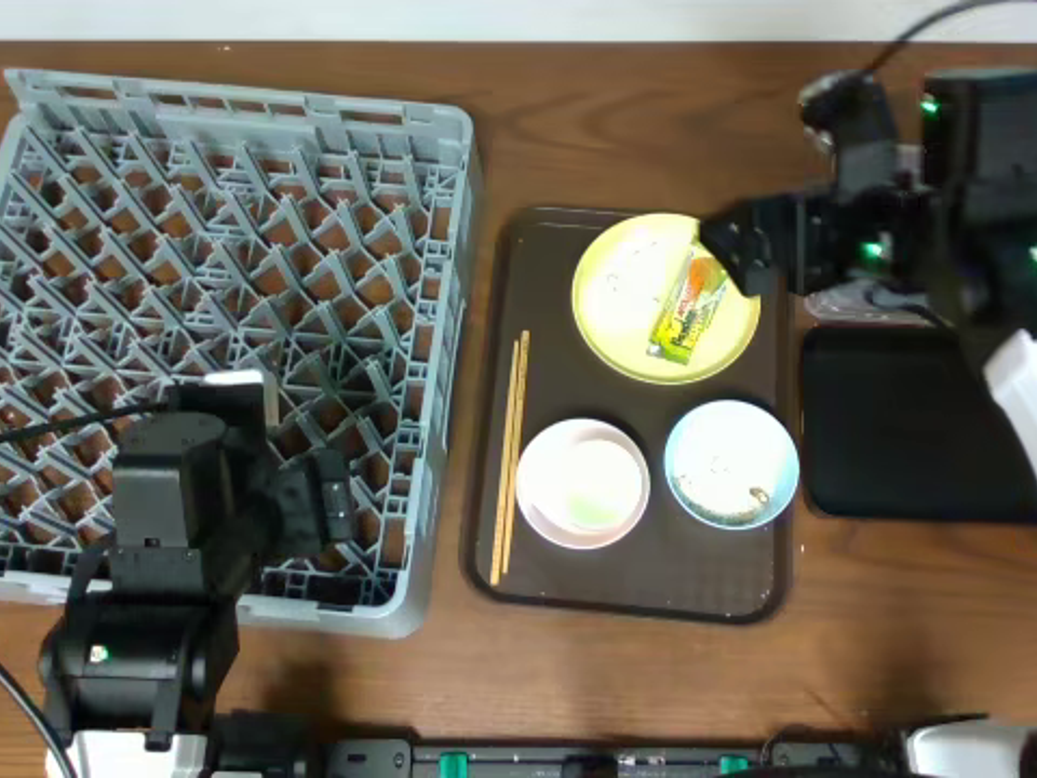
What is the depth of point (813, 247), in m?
0.623
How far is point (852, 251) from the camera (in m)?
0.613
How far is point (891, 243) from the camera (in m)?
0.587
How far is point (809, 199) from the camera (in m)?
0.610
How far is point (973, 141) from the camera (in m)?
0.518
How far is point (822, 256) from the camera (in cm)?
63.0
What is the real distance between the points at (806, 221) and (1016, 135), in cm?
13.4
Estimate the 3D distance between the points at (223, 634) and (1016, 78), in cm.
50.5
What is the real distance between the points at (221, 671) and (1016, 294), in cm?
44.2
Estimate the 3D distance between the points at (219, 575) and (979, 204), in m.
0.463
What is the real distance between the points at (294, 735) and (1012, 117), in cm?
59.6
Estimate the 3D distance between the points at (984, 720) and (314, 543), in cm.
48.0
